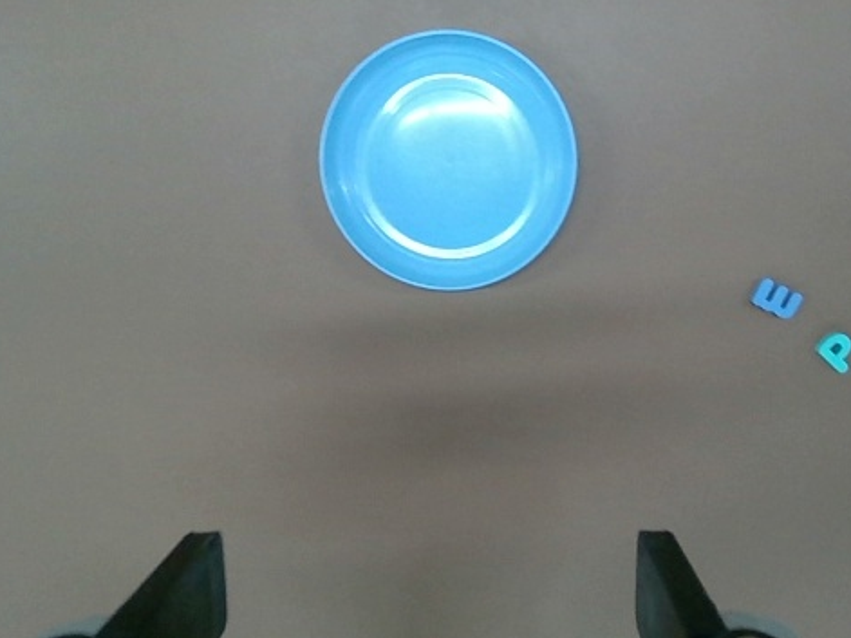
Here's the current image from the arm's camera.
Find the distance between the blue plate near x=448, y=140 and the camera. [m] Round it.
0.55 metres.

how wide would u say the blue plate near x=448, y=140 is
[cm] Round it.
20 centimetres.

